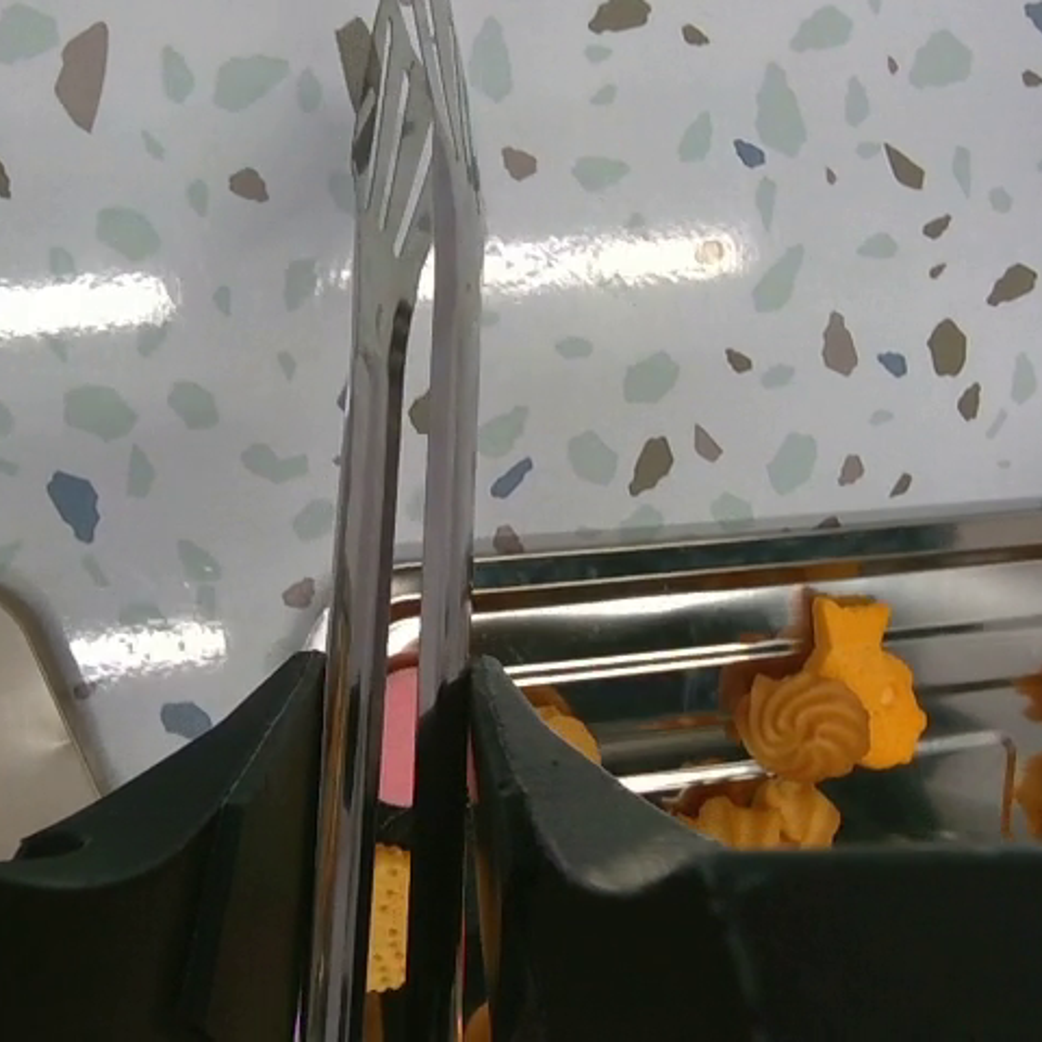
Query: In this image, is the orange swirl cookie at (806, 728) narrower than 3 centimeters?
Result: no
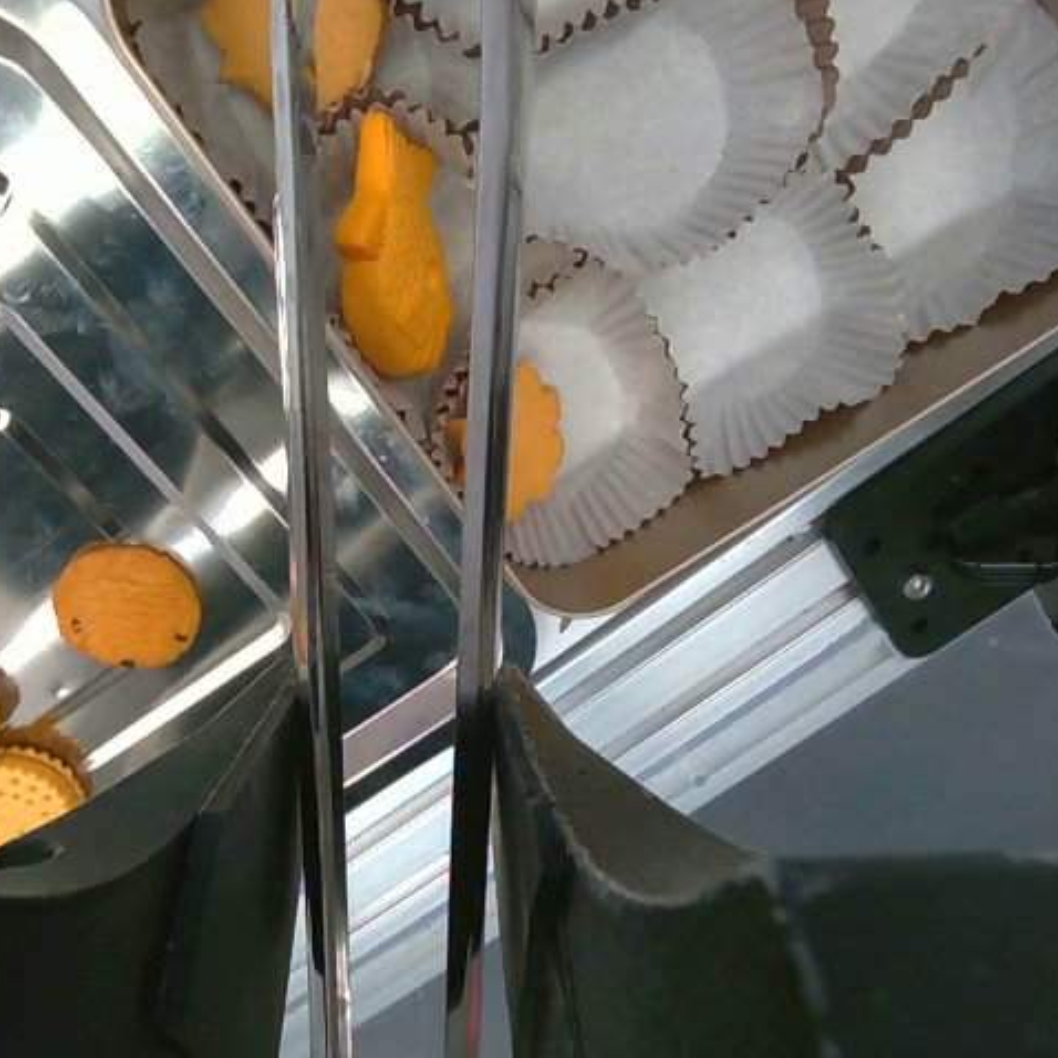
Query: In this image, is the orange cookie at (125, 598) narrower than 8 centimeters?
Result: yes
